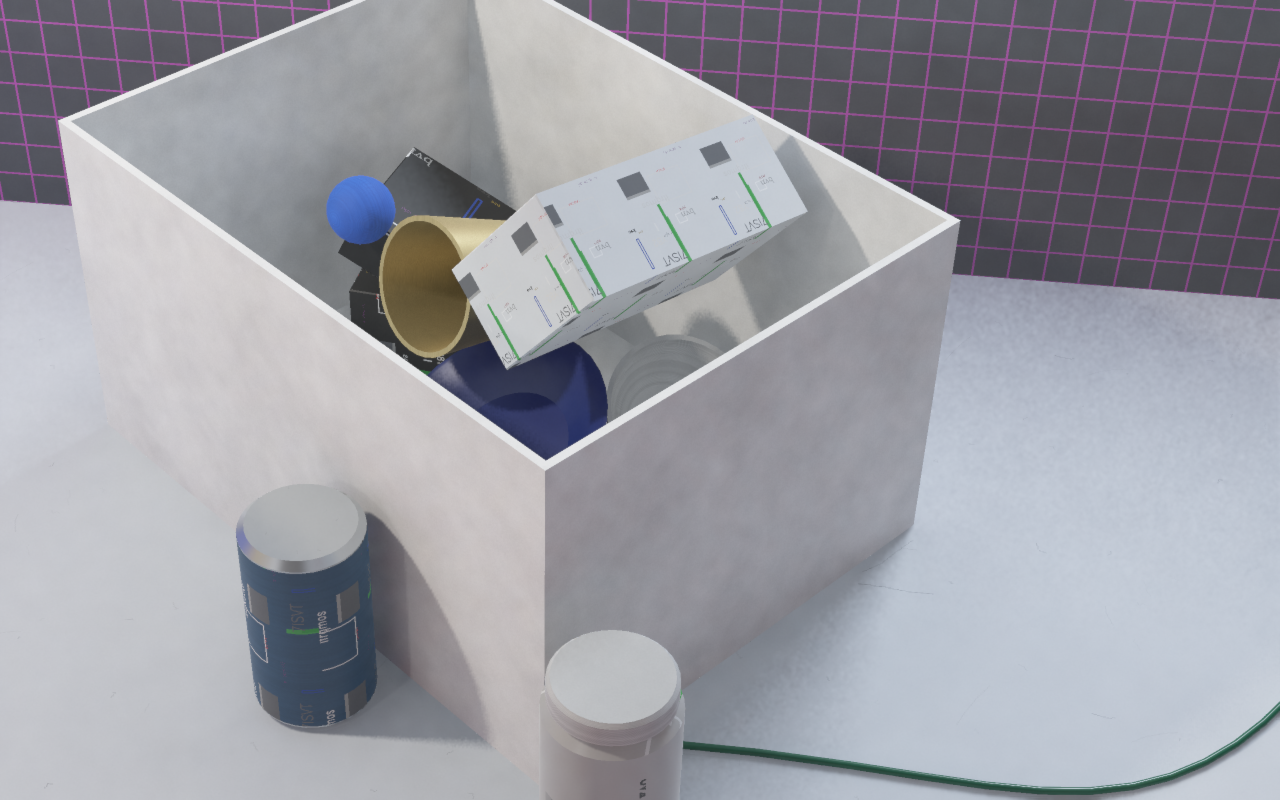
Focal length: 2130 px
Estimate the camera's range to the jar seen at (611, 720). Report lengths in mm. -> 960 millimetres
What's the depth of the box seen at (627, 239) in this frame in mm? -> 1096 millimetres
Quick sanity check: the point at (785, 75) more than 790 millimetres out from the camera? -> yes
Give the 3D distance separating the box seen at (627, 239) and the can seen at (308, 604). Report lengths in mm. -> 247 millimetres
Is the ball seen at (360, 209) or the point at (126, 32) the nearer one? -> the ball seen at (360, 209)
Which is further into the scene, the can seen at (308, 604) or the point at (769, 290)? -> the point at (769, 290)
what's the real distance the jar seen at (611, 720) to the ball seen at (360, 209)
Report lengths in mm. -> 391 millimetres
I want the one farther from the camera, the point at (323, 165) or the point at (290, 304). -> the point at (323, 165)
